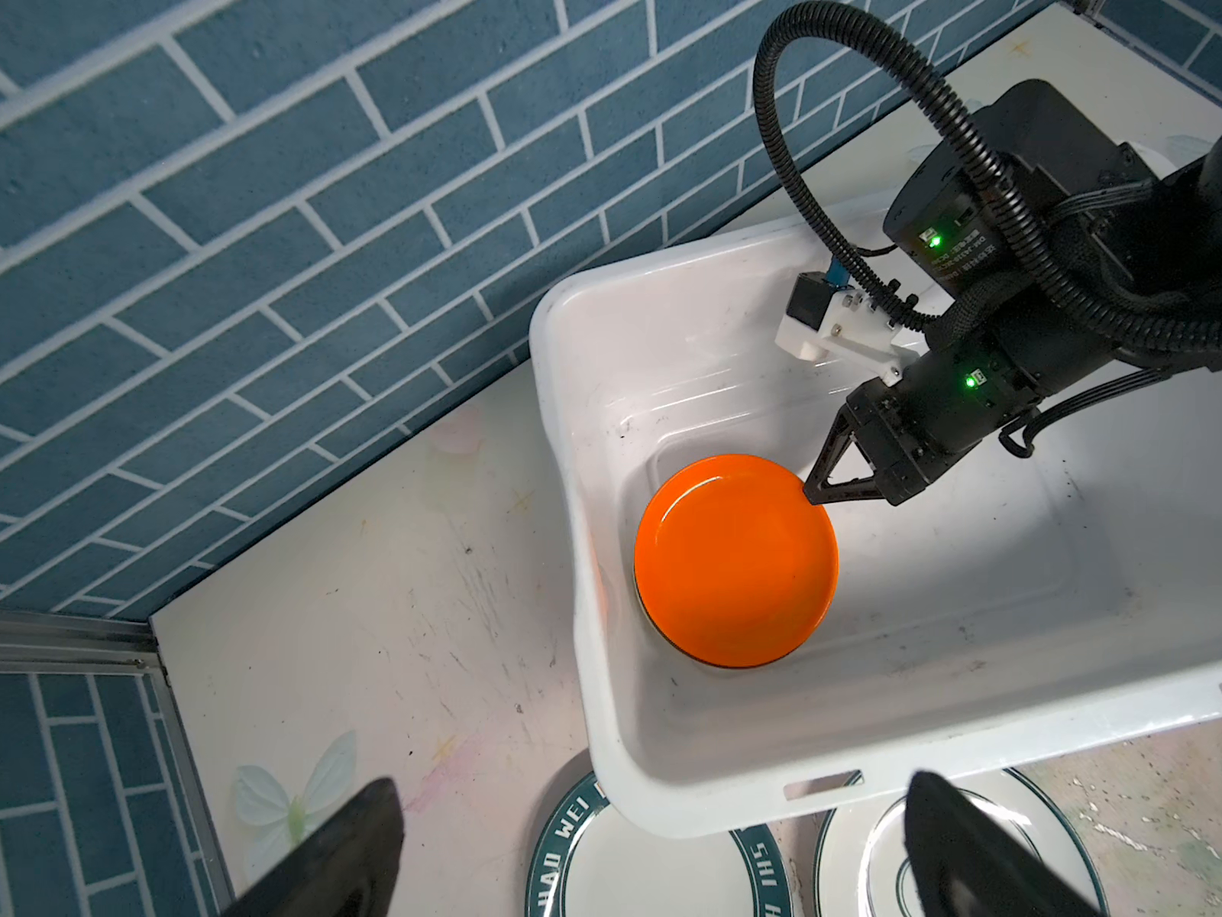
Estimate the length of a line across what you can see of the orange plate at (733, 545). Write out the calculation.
Physical span ≈ 15.1 cm
Edge pixels: (661, 487), (809, 635)
Apparent span = √((809 - 661)² + (635 - 487)²) = 209 px
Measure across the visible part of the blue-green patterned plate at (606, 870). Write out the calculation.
Physical span ≈ 16.8 cm
Edge pixels: (536, 845), (777, 845)
Apparent span = 777 - 536 = 241 px
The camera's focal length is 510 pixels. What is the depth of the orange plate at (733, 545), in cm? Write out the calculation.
Depth = focal length · physical span / apparent span = 510 · 15.1 / 209 = 36.8 cm
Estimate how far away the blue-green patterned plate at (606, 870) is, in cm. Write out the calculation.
Depth = focal length · physical span / apparent span = 510 · 16.8 / 241 = 35.6 cm
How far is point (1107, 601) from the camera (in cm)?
38.7
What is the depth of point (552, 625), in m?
0.43
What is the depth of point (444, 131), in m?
0.32
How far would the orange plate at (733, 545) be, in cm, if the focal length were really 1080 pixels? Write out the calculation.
Depth = focal length · physical span / apparent span = 1080 · 15.1 / 209 = 78.0 cm
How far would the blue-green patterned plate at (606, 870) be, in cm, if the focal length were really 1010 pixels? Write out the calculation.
Depth = focal length · physical span / apparent span = 1010 · 16.8 / 241 = 70.4 cm
